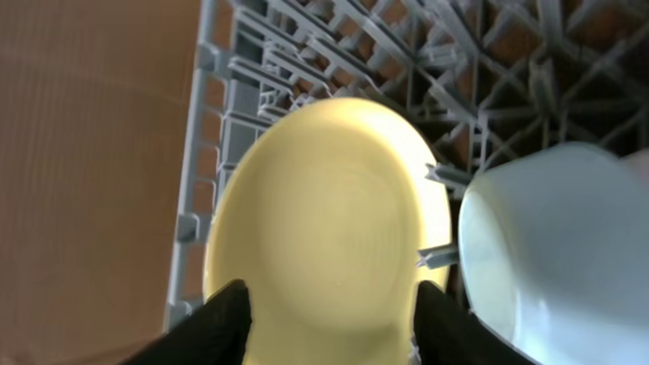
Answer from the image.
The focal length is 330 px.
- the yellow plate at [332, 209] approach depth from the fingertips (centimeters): 11.0
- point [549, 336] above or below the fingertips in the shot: below
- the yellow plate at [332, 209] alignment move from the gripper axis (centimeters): right by 0.4, down by 3.5
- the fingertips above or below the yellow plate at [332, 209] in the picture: below
